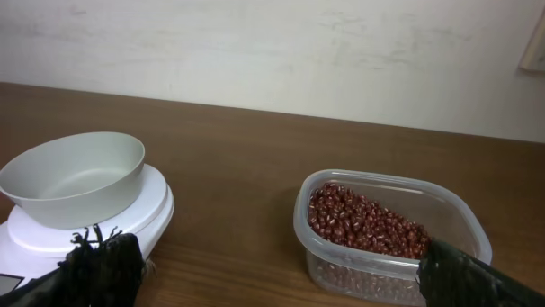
To make the centring error on the bowl @ [70, 180] worse, should the camera be rotated left or right?
right
Would turning the camera right swing it toward or away from the bowl @ [70, 180]?
away from
